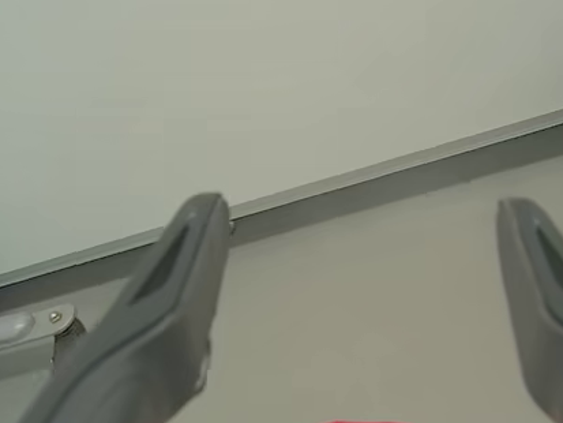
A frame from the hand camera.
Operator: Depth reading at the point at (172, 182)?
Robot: About 87.3 cm
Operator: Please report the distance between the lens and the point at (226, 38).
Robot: About 75.1 cm
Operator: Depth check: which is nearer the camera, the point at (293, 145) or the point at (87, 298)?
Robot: The point at (293, 145)
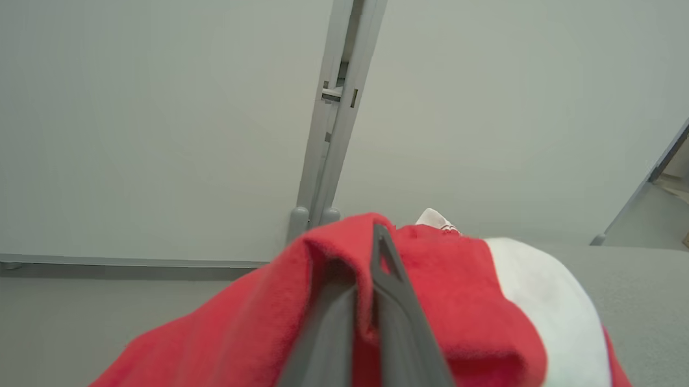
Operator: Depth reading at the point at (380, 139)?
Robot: About 67.5 cm
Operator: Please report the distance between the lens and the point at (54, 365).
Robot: About 50.4 cm
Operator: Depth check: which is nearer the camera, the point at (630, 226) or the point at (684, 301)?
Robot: The point at (684, 301)
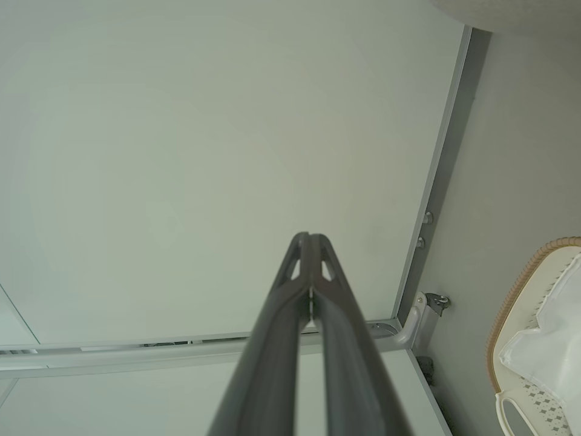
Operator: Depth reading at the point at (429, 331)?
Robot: About 87.2 cm
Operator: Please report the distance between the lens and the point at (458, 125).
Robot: About 72.9 cm
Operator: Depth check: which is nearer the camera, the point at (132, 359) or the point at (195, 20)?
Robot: The point at (195, 20)
